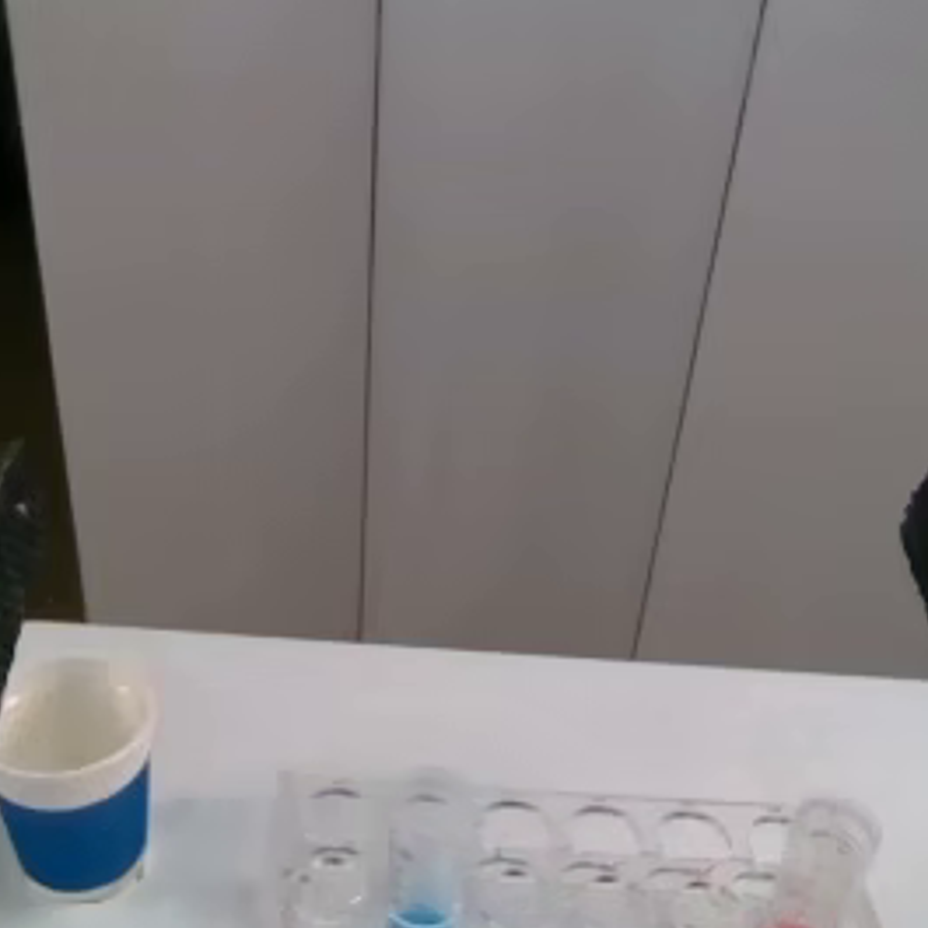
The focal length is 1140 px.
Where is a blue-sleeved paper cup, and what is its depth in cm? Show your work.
Pixel: (75, 737)
Opposite edges: (58, 898), (78, 661)
Span in the image = √((78 - 58)² + (898 - 661)²) = 238 px
Real span ≈ 10.6 cm
Distance from the camera = focal length × real span / span in the image = 1140 × 10.6 / 238 = 50.8 cm
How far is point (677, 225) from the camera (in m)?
1.237
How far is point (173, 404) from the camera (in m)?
1.300
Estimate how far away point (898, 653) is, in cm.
131.6
